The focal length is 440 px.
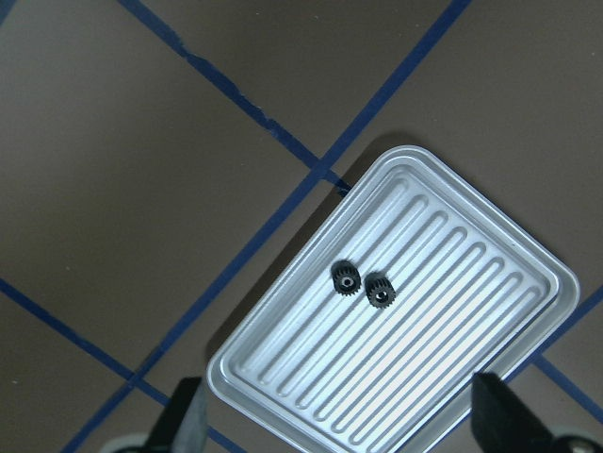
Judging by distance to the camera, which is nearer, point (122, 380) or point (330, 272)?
point (330, 272)

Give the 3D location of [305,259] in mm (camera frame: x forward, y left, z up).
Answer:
(343, -2, -25)

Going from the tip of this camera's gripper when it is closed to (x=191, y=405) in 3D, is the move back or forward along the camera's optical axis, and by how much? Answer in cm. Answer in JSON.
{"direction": "back", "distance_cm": 3.2}

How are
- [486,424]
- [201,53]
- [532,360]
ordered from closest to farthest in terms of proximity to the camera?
[486,424], [201,53], [532,360]

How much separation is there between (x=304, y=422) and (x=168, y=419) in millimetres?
293

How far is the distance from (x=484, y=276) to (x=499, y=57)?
0.162 m

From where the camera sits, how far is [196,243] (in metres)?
0.343

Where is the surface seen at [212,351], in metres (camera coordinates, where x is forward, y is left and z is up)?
(0.367, 0.076, -0.105)

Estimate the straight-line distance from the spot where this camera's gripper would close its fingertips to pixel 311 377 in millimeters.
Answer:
221

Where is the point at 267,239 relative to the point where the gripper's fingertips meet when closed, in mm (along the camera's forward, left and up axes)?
(181, 40, 48)

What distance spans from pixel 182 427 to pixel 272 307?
236mm

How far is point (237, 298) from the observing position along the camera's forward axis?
13.97 inches

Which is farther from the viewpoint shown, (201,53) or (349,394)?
(349,394)

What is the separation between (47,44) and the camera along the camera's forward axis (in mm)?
306

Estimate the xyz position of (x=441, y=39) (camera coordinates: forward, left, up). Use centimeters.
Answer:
(30.2, -9.5, 12.9)

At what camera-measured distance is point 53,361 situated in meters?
0.373

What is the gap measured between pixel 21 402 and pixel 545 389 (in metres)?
0.458

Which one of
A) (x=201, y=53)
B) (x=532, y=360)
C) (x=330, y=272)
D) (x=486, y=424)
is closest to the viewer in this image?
(x=486, y=424)

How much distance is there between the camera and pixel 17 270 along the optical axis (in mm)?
351

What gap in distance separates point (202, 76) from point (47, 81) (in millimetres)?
111

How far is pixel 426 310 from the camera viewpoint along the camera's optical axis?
35.4 centimetres

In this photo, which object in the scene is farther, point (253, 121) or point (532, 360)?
point (532, 360)

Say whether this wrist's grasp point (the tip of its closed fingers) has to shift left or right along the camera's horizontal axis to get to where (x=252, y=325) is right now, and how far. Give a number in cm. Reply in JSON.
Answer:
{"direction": "left", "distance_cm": 5.4}

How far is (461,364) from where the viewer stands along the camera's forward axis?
36.7 centimetres

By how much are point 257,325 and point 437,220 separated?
6.49 inches

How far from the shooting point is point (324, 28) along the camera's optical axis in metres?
0.301

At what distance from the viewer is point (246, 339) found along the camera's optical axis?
0.360 meters
